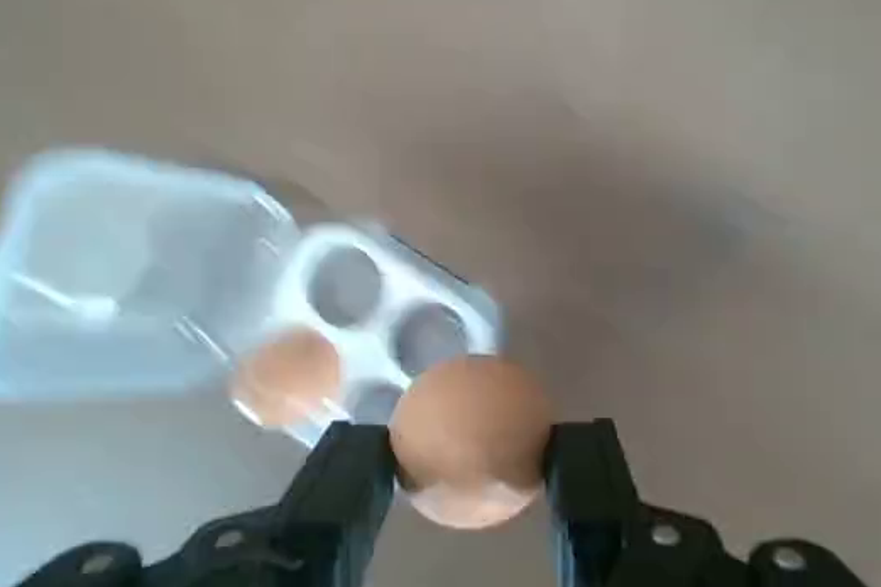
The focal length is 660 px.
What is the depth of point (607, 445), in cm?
12.4
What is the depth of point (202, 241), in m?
0.293
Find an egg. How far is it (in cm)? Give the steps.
Pixel: (469, 430)
Edges: (456, 526), (481, 357)
Size in the image = sqrt((481 - 456)^2 + (526 - 357)^2) = 171 px
Physical size ≈ 3.3 cm
Depth = focal length * physical size / size in the image = 660 * 3.3 / 171 = 12.7 cm
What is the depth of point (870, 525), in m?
0.308
